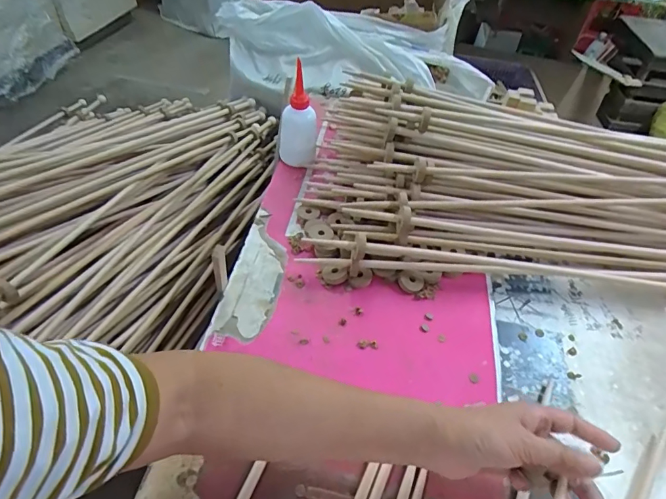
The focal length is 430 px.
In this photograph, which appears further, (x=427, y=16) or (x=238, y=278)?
(x=427, y=16)

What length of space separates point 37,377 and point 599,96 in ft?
7.269

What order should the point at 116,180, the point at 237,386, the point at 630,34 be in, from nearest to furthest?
1. the point at 237,386
2. the point at 116,180
3. the point at 630,34

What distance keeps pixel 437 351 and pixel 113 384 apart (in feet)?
1.224

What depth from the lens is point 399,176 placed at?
60.9cm

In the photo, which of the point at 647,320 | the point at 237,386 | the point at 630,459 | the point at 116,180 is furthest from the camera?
the point at 116,180

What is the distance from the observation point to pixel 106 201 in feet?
2.373

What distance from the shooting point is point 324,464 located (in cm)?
42.0

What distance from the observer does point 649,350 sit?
55.6cm

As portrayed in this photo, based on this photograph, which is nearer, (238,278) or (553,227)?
(238,278)

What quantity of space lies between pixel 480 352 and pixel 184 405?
14.03 inches

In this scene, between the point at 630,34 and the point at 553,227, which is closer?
the point at 553,227

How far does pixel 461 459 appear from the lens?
0.347 meters

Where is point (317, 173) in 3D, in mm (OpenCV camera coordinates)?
(-26, -128, 719)

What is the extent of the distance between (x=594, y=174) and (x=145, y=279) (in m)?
0.724

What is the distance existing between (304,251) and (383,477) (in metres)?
0.303

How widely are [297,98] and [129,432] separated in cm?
52.2

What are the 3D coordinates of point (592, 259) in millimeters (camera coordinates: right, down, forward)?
(381, 15, 625)

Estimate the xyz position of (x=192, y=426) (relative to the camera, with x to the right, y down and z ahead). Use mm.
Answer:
(-104, 131, 315)

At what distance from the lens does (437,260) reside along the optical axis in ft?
1.905

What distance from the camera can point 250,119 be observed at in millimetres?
903

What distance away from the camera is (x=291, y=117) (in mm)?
681

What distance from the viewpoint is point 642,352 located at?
552 millimetres
